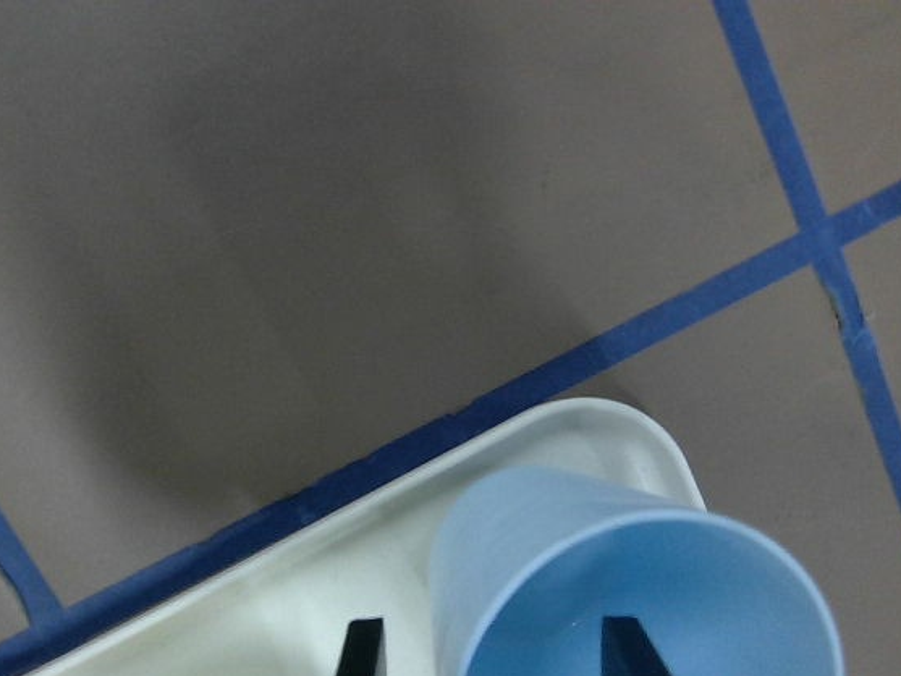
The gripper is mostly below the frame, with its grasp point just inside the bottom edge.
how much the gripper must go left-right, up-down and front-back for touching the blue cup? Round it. 0.01 m right, 0.03 m up and 0.01 m back in the hand's frame.
